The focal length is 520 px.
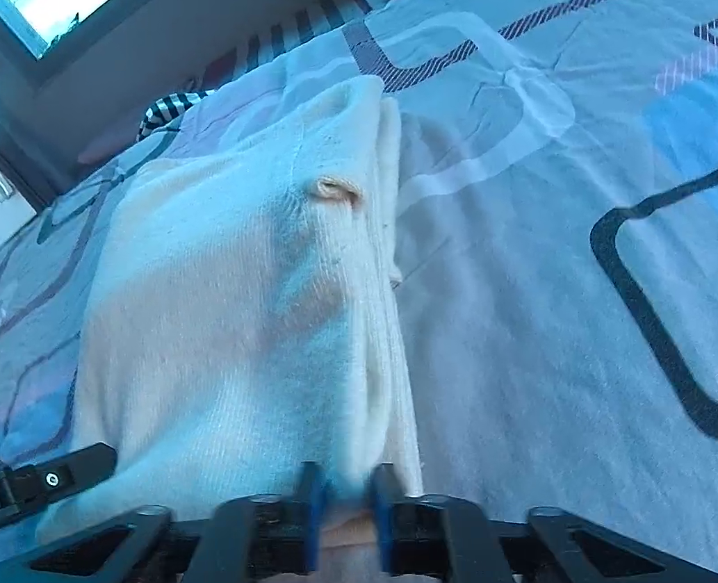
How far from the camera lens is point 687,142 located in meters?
0.20

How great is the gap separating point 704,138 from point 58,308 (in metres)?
0.49

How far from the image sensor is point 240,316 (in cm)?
21.5

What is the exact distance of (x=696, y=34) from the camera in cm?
25.2

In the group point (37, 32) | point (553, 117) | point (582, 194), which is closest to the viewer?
point (582, 194)

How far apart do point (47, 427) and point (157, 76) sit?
1980mm

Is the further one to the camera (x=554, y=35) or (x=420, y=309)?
(x=554, y=35)

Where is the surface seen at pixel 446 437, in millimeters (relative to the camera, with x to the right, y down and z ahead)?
(30, 50, 172)

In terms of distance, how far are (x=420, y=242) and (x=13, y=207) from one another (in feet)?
14.39

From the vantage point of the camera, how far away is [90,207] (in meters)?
0.55

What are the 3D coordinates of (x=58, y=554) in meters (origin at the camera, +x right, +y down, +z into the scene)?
(-0.049, 0.041, 0.066)

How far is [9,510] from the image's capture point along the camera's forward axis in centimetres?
14.7

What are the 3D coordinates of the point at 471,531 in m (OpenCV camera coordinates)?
(0.019, 0.040, 0.078)

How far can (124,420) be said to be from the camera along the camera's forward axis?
219 millimetres

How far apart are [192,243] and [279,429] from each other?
0.13 metres

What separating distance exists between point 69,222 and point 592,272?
0.57 metres

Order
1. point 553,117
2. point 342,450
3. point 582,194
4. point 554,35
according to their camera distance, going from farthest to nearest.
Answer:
point 554,35 > point 553,117 > point 582,194 > point 342,450

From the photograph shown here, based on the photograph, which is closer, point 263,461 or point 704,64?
point 263,461

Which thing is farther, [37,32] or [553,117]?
[37,32]

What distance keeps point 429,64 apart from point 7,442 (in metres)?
0.43

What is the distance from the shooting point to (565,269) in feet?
0.64

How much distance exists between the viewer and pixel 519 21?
0.35 meters

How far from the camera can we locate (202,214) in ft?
0.88
